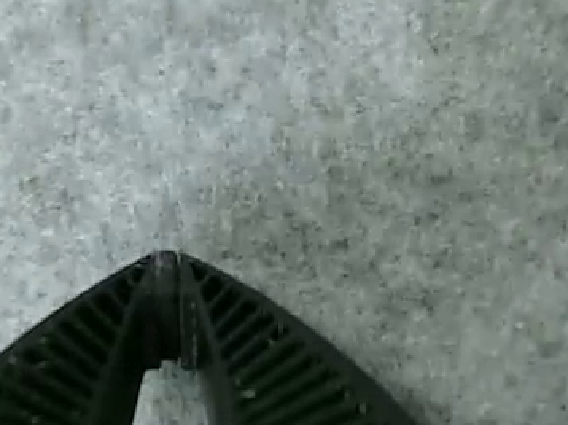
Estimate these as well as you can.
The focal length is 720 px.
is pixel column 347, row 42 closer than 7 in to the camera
Yes.

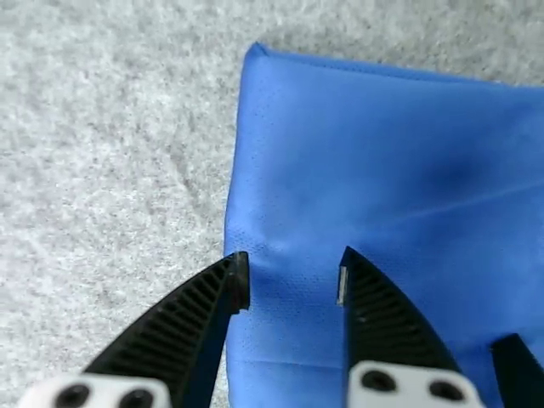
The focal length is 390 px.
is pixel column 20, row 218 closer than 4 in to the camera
No.

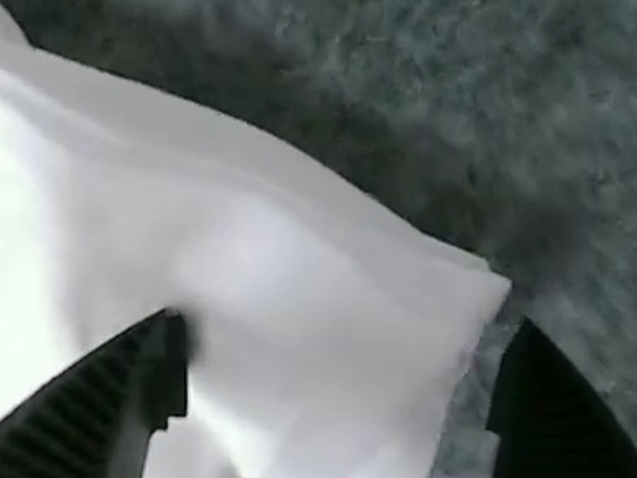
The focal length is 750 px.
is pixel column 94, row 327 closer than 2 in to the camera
No.

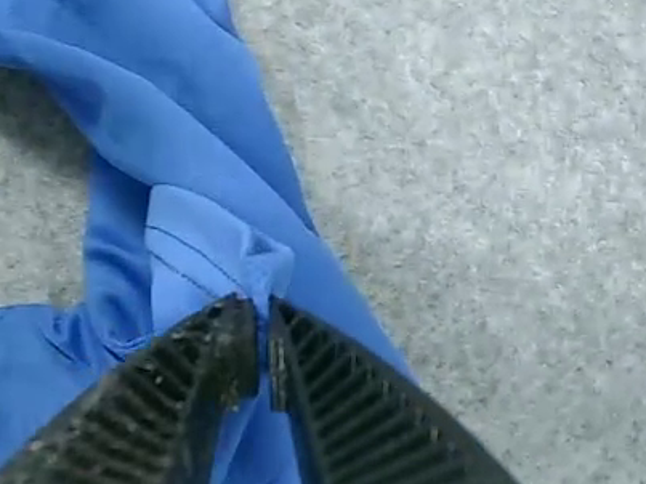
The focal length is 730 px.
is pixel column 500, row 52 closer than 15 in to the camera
Yes.

